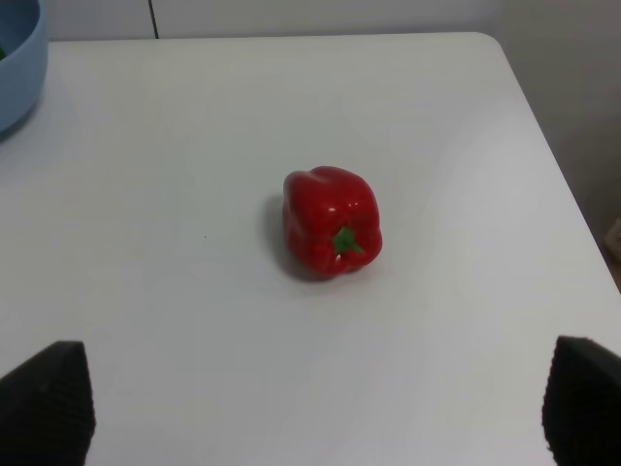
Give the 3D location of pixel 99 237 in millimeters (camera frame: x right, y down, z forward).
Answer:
(-166, 0, 467)

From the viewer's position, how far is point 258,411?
0.383m

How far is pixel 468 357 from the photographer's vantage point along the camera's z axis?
41.1 centimetres

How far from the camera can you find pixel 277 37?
0.650 meters

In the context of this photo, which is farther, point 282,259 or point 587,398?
point 282,259

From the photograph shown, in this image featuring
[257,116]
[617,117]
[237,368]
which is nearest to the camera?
[237,368]

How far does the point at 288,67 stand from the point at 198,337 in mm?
326

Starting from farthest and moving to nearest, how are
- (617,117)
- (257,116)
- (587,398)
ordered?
(617,117), (257,116), (587,398)

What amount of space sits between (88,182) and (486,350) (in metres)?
0.350

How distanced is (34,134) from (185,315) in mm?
247

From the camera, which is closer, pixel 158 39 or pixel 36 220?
pixel 36 220

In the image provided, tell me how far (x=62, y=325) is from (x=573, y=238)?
0.398 meters

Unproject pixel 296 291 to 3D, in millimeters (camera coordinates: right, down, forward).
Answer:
(-9, 42, 443)

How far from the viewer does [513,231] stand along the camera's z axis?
0.483 m

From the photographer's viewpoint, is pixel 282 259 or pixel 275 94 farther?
pixel 275 94

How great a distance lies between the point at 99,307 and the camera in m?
0.427

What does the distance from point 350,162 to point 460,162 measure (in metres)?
0.100

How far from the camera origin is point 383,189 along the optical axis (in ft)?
1.683

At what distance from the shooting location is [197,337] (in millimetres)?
415

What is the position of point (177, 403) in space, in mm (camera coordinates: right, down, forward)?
(-86, 109, 385)

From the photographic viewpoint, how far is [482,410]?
15.20 inches

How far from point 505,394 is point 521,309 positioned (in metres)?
0.072

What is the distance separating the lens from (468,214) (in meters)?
0.496
